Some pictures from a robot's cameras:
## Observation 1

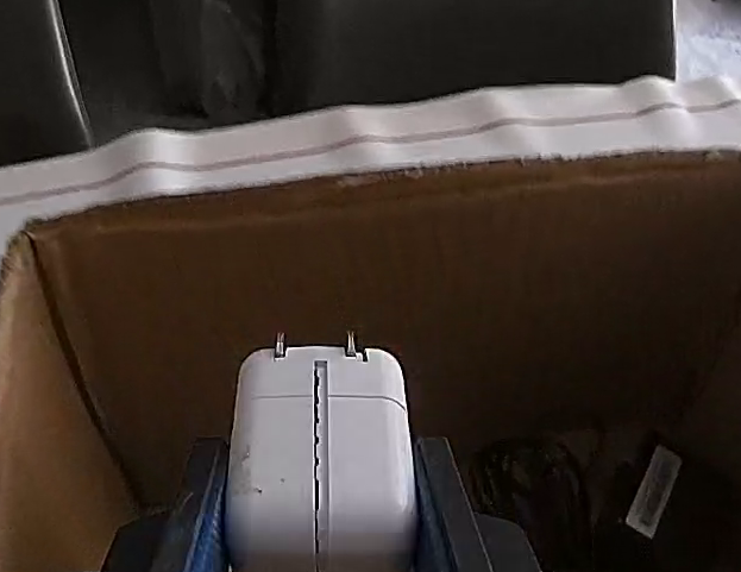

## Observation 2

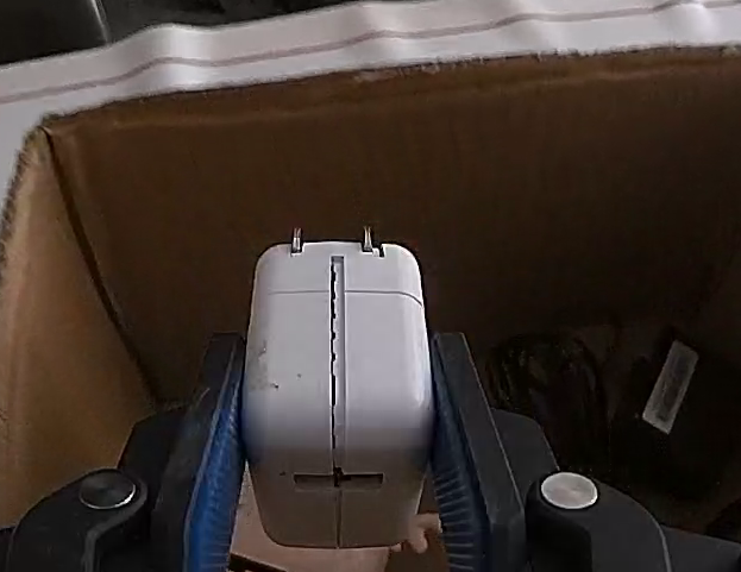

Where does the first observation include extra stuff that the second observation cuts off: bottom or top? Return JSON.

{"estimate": "top"}

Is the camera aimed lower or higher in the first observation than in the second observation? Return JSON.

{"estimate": "higher"}

